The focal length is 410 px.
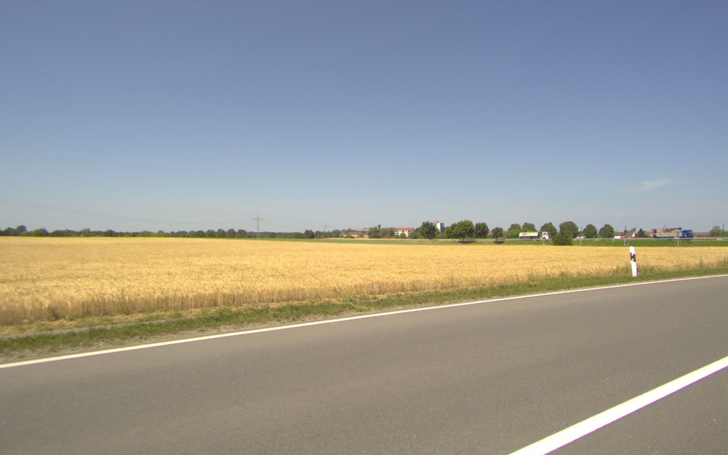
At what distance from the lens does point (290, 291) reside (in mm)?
14509

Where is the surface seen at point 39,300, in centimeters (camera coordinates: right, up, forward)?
(-850, -184, 1047)

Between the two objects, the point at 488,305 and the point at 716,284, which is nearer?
the point at 488,305

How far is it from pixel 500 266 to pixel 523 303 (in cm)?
1431

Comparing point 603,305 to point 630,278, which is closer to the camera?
point 603,305

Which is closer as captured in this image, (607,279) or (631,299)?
(631,299)

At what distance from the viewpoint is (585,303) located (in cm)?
788

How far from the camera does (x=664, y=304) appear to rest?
25.9ft

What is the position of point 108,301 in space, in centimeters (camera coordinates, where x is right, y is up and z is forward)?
(-731, -203, 1148)

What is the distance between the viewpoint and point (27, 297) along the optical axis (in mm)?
10323

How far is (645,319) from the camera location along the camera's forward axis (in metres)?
6.63

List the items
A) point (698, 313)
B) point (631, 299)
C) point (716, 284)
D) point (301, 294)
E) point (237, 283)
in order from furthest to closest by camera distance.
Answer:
point (301, 294) → point (237, 283) → point (716, 284) → point (631, 299) → point (698, 313)

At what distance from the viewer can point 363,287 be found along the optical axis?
16.4 m

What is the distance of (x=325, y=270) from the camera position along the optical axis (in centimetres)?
1725

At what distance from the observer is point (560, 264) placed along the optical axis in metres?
23.9

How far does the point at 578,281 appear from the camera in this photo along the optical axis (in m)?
11.1

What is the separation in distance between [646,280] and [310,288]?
10.6 m

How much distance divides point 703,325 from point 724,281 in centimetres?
735

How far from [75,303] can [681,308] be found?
14.1 m

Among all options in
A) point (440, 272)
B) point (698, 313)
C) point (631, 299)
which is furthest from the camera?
point (440, 272)

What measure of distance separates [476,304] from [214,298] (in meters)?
9.03

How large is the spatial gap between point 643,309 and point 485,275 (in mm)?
13005

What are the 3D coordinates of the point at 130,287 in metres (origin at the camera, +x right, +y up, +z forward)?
(-6.96, -1.71, 11.95)
